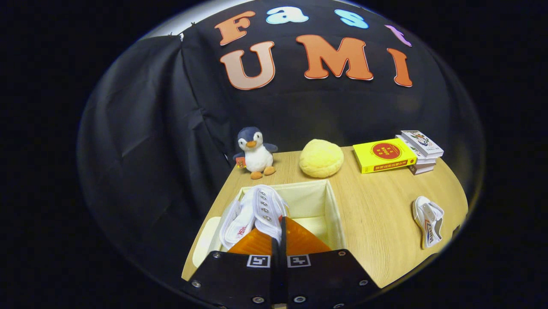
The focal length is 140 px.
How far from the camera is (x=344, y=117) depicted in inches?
25.84

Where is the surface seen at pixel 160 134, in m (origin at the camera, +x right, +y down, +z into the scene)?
(-0.680, -0.165, 0.586)

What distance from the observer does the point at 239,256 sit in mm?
64

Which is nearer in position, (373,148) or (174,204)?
(373,148)

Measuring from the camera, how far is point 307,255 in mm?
66

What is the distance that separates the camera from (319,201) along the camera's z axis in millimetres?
295

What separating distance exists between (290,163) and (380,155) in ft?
1.344

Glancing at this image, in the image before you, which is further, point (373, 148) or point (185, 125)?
point (185, 125)

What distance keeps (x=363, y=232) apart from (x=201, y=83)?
1.124 metres

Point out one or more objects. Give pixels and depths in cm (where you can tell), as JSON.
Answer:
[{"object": "white shoe", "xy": [257, 210]}, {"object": "yellow book", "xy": [383, 155], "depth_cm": 47.2}]

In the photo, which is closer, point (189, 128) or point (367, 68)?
point (367, 68)

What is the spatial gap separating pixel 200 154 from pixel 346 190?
863 mm

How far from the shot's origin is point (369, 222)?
304mm

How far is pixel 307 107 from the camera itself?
67.3cm

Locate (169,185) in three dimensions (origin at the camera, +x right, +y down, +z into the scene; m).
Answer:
(-0.667, 0.179, 0.654)

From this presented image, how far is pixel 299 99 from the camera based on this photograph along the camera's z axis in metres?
0.654

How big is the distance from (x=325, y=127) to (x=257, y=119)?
1.281ft

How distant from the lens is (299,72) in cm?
55.6
